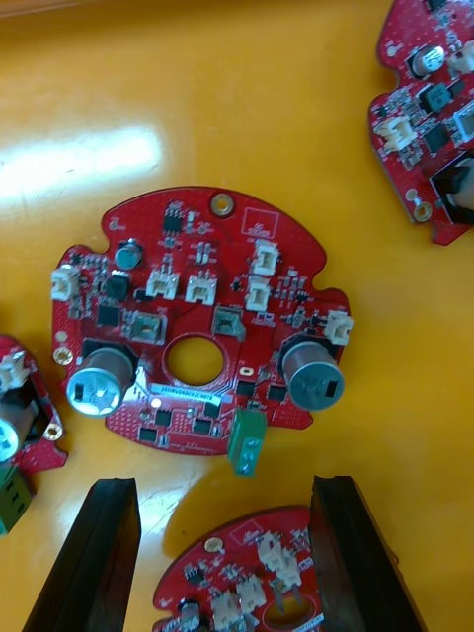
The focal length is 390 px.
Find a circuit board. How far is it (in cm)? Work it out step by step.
Location: (197, 326)
Opposite edges: (52, 321), (354, 321)
Size in pixels = 354 − 52 = 302 px
Real size ≈ 9.1 cm
Distance = focal length × real size ÷ size in pixels = 390 × 9.1 ÷ 302 = 11.8 cm
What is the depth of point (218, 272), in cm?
11.4
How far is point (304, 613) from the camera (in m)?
0.150
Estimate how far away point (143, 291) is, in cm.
11.4
